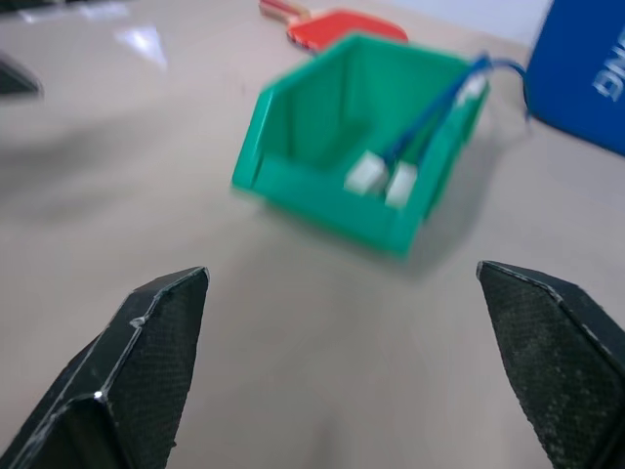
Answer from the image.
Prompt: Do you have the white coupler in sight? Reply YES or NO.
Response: YES

